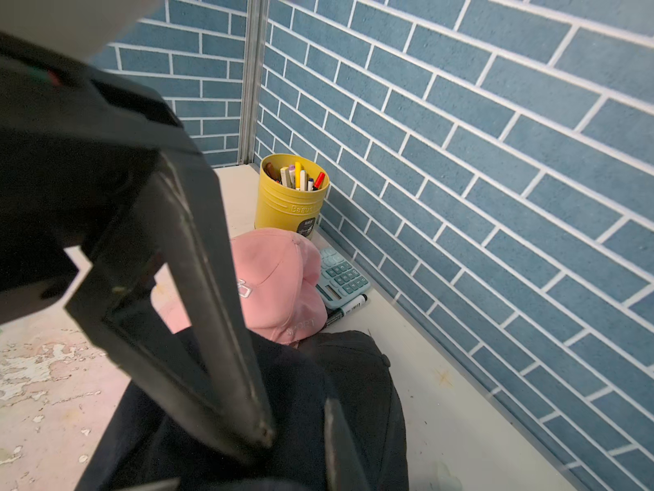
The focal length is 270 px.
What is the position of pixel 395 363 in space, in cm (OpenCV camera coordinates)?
(11.1, 18.1, 45.0)

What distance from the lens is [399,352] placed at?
46.6 centimetres

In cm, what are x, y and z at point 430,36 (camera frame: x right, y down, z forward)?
(14.5, -27.5, 40.6)

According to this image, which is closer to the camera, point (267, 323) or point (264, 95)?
point (267, 323)

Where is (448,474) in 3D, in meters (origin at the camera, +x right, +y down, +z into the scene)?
(0.156, 0.277, 0.354)

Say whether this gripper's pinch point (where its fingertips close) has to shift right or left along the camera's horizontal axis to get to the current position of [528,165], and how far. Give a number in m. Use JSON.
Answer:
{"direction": "right", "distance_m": 0.260}

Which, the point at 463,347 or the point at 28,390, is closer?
the point at 28,390

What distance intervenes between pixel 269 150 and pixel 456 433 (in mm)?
687

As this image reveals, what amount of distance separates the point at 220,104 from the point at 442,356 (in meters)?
0.71

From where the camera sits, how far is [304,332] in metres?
0.39

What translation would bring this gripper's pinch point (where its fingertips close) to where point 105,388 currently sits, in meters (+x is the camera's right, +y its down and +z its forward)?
(-0.255, 0.102, 0.210)

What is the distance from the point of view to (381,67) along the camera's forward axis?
467mm

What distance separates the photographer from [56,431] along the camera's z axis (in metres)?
0.27

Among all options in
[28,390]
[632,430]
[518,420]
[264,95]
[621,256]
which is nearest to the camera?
[28,390]

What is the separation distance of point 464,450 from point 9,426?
53.5cm

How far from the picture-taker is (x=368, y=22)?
0.46 metres

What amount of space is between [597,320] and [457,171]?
249mm

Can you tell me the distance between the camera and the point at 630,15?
0.936 feet

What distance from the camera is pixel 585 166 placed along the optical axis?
33.2 centimetres

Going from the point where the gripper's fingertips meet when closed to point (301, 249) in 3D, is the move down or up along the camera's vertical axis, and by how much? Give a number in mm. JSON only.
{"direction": "up", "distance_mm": 47}

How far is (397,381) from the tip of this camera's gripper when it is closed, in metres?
0.38

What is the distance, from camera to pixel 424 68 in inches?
16.63

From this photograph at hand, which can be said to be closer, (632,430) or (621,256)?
(621,256)

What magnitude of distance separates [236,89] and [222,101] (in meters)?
0.04

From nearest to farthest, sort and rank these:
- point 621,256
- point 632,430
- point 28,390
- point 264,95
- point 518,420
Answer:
point 28,390 → point 621,256 → point 632,430 → point 518,420 → point 264,95

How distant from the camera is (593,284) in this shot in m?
0.35

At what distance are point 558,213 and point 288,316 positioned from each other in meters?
0.36
